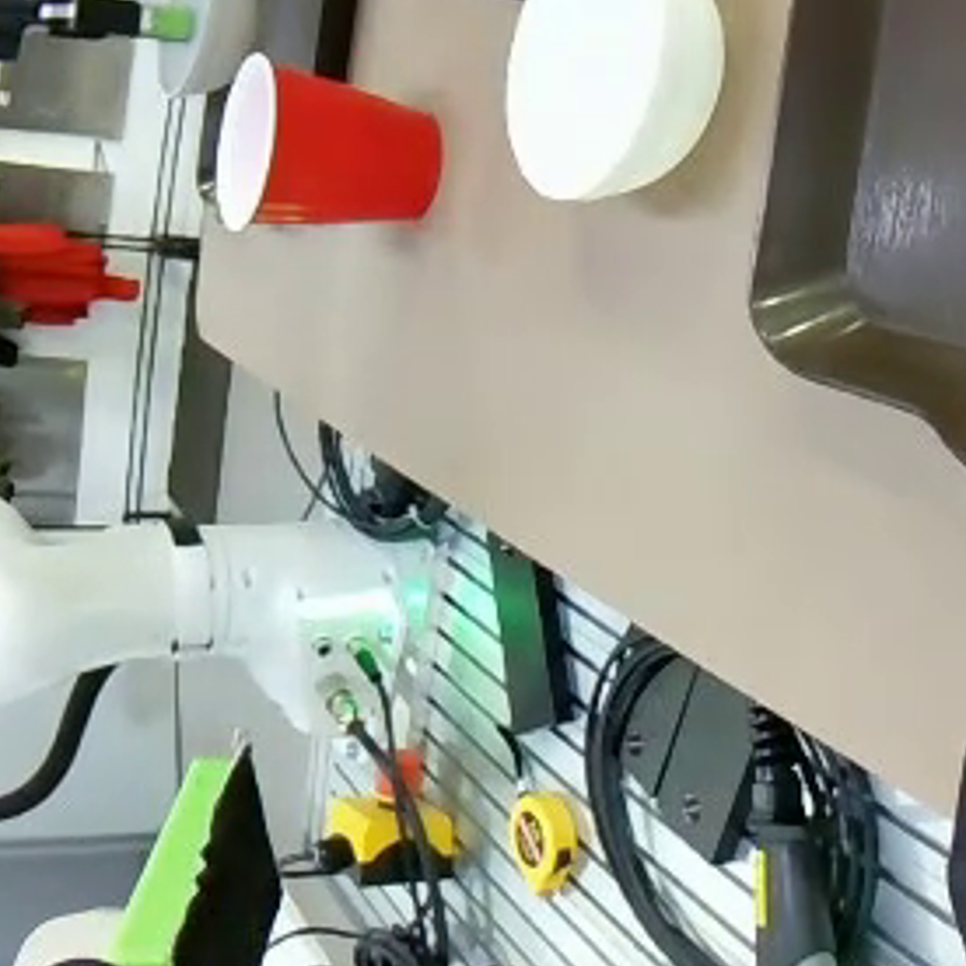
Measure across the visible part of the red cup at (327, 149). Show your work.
Physical size ≈ 7.7 cm
Opposite edges: (327, 82), (327, 222)
Size in pixels = 222 - 82 = 140 px
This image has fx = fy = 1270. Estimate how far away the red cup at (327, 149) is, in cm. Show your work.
Depth = focal length · physical size / size in pixels = 1270 · 7.7 / 140 = 69.8 cm
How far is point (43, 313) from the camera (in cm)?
391.5
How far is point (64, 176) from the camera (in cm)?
390.9
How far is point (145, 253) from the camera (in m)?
4.156
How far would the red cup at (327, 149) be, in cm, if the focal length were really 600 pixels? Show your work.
Depth = focal length · physical size / size in pixels = 600 · 7.7 / 140 = 33.0 cm
